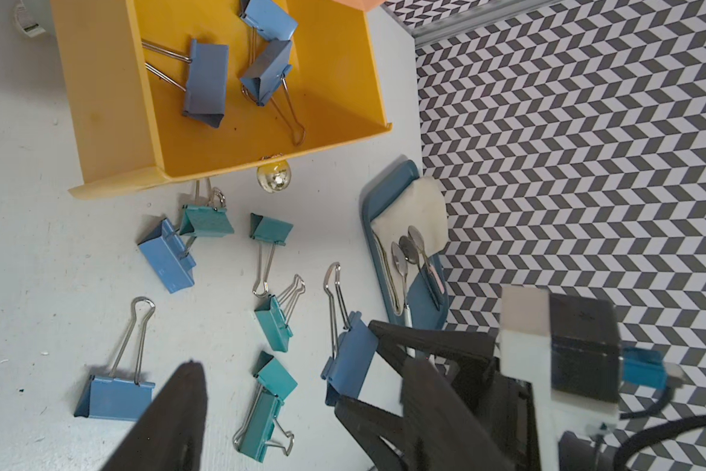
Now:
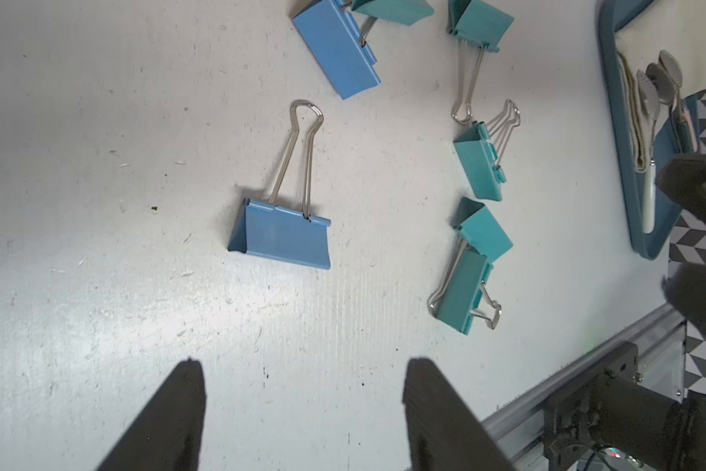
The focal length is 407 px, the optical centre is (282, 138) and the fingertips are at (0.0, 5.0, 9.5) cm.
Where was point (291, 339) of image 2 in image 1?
out of view
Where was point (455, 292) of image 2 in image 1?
[253, 427]
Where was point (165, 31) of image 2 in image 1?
[46, 264]
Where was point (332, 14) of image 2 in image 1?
[163, 242]
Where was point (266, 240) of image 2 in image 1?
[104, 405]
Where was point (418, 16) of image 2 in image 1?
[224, 234]
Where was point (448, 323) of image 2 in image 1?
[248, 455]
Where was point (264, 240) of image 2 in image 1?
[103, 405]
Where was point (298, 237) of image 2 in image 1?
[129, 400]
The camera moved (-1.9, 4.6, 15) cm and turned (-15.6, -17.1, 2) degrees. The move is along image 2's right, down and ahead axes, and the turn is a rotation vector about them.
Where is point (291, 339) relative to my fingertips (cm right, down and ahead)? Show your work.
Match in image 1: out of view, so can't triangulate
Estimated depth ~ 22.3 cm
Right of the camera ~ 0.4 cm
Down from the camera ~ 10.3 cm
From the fingertips = (right, down, depth) - fingertips = (0.4, 10.3, 22.3) - (0.0, 5.0, 9.5) = (0.4, 5.3, 12.8) cm
Between the fingers? no
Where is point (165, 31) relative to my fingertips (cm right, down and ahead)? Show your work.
Match in image 1: (46, 264)
Lens distortion: small, but non-square pixels can throw off triangulation
Estimated depth ~ 18.0 cm
Right of the camera ~ -5.2 cm
Down from the camera ~ -4.5 cm
From the fingertips = (right, down, depth) - fingertips = (-5.2, -4.5, 18.0) - (0.0, 5.0, 9.5) = (-5.2, -9.5, 8.5) cm
Between the fingers? no
